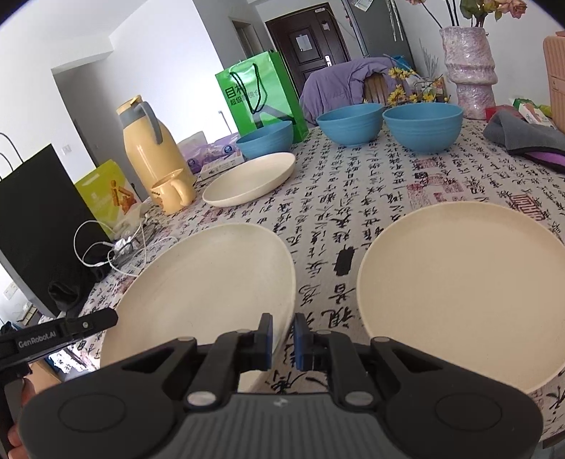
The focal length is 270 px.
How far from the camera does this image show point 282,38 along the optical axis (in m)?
3.843

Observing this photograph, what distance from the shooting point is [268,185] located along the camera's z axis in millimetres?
431

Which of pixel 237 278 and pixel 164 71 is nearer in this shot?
pixel 237 278

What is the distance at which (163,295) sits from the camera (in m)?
0.216

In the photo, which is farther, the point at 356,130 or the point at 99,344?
the point at 356,130

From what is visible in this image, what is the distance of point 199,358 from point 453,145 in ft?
1.636

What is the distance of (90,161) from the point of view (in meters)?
2.311

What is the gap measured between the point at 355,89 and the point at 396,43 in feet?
6.515

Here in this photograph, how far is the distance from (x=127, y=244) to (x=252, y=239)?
368 millimetres

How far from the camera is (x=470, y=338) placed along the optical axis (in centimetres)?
14.1

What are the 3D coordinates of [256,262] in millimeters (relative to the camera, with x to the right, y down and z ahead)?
(-20, 25, 201)

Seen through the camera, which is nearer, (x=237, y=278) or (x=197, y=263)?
(x=237, y=278)

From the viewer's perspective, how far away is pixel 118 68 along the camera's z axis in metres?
2.566

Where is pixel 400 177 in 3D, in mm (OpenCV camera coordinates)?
(168, -77, 353)

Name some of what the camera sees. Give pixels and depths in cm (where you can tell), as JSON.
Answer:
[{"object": "black bag", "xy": [36, 220]}, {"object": "grey cloth", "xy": [523, 141]}, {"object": "cream plate", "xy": [209, 285], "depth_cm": 21.4}]

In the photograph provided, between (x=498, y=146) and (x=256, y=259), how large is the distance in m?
0.463

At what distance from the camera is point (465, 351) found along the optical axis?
136 millimetres

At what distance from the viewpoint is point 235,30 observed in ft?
9.127
